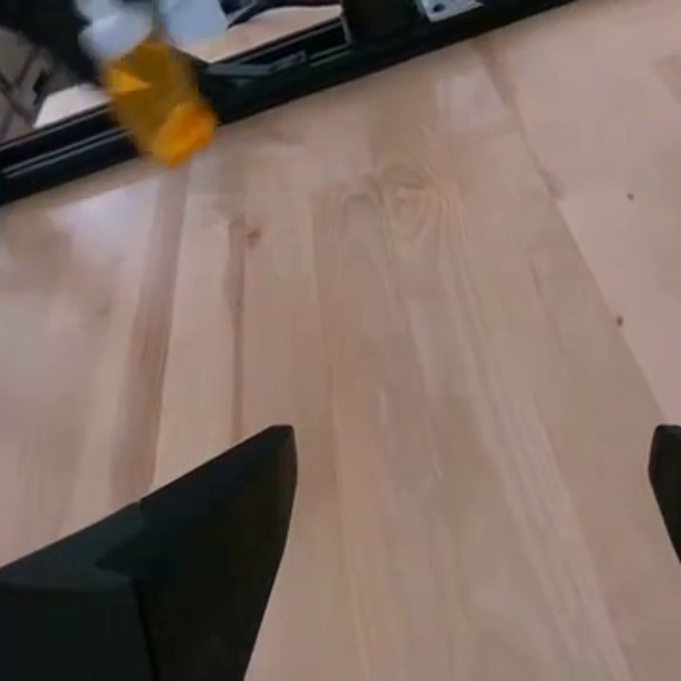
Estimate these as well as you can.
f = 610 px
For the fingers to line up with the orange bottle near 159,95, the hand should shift 6 inches left.
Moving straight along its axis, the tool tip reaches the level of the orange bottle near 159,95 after 9 inches.
